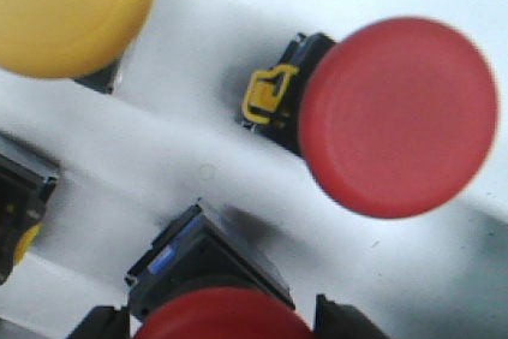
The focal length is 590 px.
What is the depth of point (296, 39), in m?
0.16
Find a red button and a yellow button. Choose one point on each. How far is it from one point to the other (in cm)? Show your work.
Red button: at (399, 113), depth ~ 11.1 cm
Yellow button: at (52, 13), depth ~ 10.1 cm
Difference in the image plane ~ 6.4 cm
Depth difference = 11.1 - 10.1 = 1.0 cm
Total distance = sqrt(difference in the image plane**2 + depth difference**2) = sqrt(6.4**2 + 1.0**2) = 6.5 cm
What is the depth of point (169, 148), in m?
0.18
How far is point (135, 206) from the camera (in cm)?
18.6
